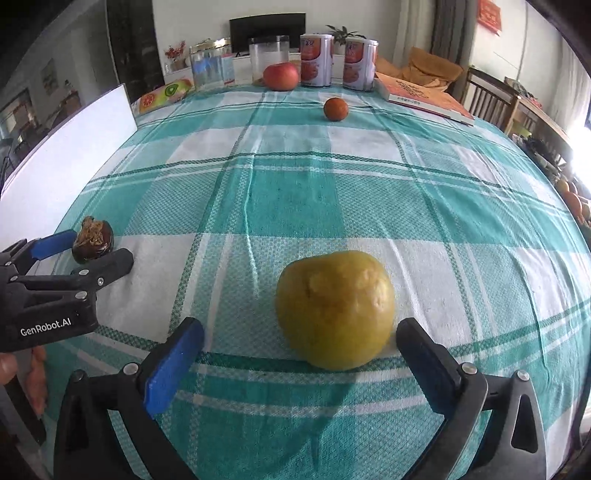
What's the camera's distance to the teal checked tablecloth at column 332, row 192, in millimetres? Close to 171 mm.
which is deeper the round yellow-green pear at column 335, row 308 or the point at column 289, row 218 the point at column 289, row 218
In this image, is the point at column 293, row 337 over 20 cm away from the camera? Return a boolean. False
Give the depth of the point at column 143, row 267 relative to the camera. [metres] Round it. The depth is 0.13 m.
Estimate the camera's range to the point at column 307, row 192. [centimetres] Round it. 17 cm or so.
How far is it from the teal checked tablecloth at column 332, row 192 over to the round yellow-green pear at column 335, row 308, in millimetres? Roughly 119 mm in a straight line.
